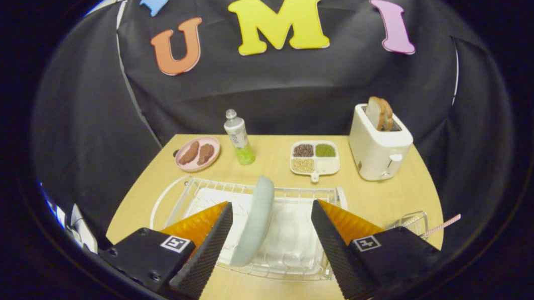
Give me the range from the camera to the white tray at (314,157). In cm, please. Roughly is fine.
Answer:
56 cm
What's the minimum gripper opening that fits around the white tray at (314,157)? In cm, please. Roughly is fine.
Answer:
17 cm
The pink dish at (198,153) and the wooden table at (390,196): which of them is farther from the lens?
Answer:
the pink dish
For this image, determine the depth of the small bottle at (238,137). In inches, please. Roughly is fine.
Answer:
19 in
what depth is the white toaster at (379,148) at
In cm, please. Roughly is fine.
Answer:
35 cm
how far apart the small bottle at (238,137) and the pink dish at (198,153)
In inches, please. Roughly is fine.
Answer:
11 in
